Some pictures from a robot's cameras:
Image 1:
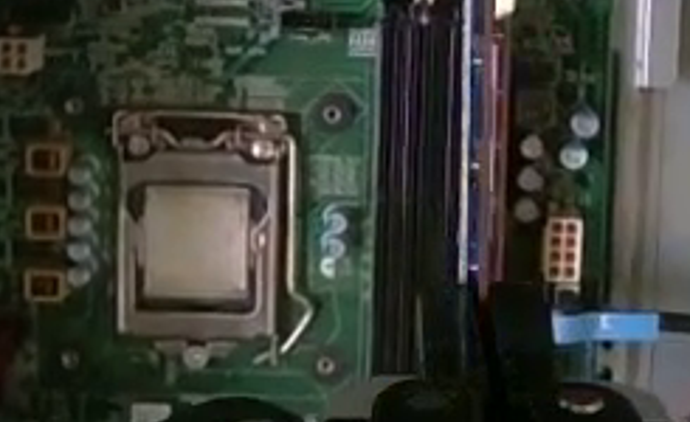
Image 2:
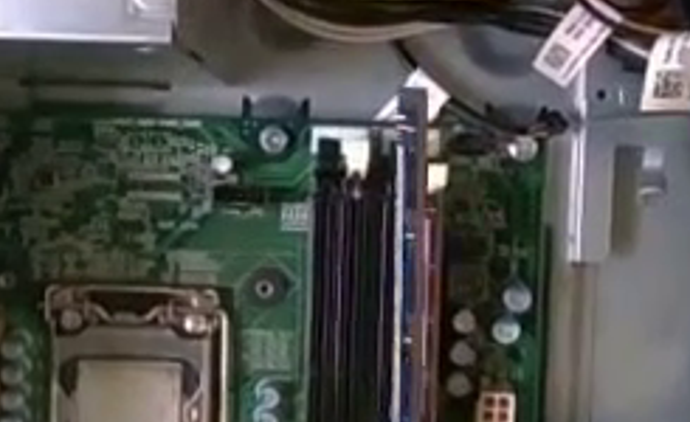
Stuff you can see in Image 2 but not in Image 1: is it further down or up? up
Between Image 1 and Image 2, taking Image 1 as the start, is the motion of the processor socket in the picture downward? yes
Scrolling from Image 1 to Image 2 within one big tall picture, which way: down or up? up
